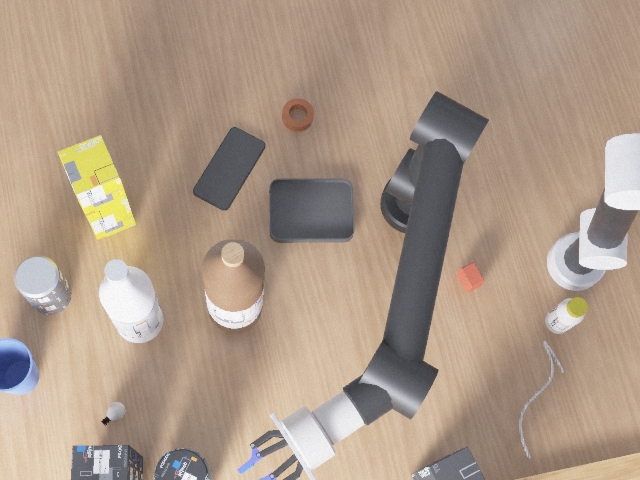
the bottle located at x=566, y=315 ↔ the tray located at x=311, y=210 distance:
45 cm
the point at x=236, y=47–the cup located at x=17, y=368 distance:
66 cm
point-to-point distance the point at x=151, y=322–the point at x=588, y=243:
67 cm
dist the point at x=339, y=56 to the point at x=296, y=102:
13 cm
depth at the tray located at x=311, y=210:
166 cm
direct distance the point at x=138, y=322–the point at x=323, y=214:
38 cm
